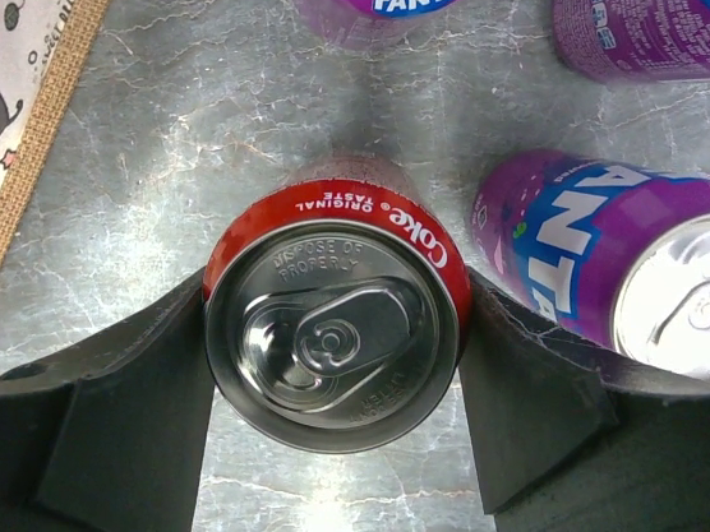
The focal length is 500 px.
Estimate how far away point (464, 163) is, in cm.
23.1
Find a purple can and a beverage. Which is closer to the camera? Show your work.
Purple can: pixel (653, 3), depth ~ 14.6 cm
Beverage: pixel (337, 283), depth ~ 10.4 cm
Depths: 10.4 < 14.6
Closer: beverage
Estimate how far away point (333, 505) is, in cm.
27.4
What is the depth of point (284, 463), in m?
0.266
